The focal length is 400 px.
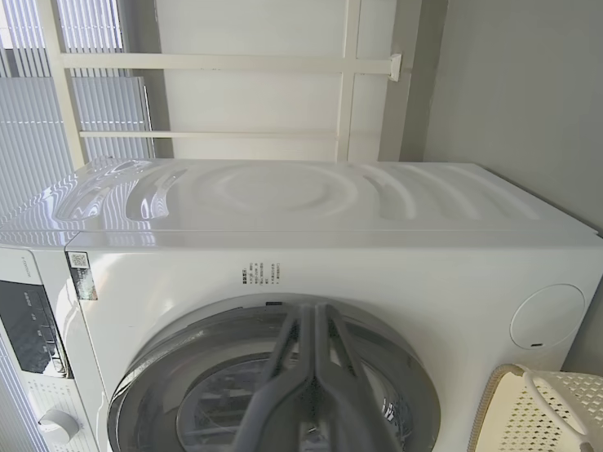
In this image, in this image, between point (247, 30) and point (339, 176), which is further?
point (247, 30)

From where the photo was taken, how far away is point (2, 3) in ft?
3.56

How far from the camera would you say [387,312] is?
496mm

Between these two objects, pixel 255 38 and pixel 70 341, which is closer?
pixel 70 341

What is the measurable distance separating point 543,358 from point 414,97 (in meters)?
0.70

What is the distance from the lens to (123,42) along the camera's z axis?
106.9 cm

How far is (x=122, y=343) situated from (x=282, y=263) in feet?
0.77

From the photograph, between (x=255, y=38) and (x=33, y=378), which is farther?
(x=255, y=38)

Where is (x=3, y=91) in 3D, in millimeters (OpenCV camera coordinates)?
(-869, -393, 1163)

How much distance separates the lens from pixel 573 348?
1.834ft

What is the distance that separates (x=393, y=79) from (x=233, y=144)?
47.1 centimetres

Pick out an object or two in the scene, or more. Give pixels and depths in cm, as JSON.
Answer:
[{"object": "dark control panel", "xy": [25, 326], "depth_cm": 48.9}, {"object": "round dial", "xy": [59, 426], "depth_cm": 54.3}]

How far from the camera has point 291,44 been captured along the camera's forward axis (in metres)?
1.09

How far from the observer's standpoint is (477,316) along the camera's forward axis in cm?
50.6

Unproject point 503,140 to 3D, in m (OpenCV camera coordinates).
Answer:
(0.382, -0.161, 0.764)

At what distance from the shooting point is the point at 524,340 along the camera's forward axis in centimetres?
52.7

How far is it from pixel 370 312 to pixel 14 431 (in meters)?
1.91

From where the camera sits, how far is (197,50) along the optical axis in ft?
3.58
